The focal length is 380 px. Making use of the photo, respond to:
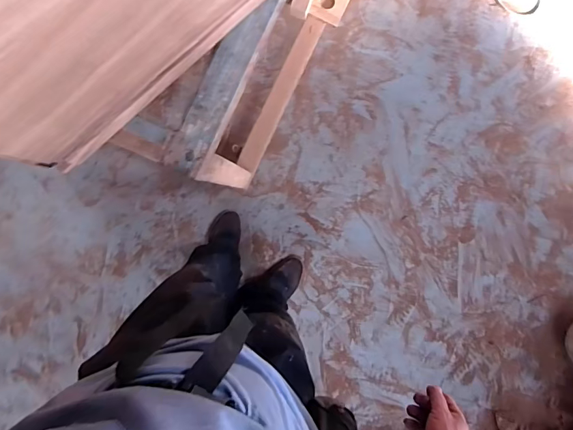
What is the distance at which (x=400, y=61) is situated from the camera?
125.3 centimetres

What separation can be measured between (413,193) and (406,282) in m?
0.310

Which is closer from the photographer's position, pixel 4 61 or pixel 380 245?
pixel 4 61

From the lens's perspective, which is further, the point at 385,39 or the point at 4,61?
the point at 385,39

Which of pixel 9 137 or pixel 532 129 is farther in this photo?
pixel 532 129

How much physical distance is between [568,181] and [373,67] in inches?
31.19

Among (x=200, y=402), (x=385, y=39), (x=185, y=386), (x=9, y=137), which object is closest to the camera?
(x=200, y=402)

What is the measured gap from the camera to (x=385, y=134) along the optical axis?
1295 mm

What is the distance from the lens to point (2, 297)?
1324 mm

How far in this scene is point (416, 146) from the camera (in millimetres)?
1272

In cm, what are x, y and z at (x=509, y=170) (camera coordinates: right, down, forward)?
(80.3, -16.1, 128.1)

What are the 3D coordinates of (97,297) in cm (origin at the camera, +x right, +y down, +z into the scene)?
(-59.1, 25.7, 130.5)

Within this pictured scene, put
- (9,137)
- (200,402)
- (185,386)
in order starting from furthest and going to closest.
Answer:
(9,137) → (185,386) → (200,402)

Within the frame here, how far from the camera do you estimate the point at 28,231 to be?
1.339 meters

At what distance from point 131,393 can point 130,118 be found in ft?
1.278

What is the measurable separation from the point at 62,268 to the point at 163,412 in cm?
118.5

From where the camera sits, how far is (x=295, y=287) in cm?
127.6

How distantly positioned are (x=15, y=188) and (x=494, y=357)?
170.2cm

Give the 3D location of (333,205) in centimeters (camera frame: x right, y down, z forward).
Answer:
(16.7, -3.7, 129.5)

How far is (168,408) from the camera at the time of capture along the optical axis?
12.40 inches

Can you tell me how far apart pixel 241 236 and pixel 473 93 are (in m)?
0.935

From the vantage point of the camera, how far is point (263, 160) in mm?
1293

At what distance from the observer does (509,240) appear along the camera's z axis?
50.11 inches
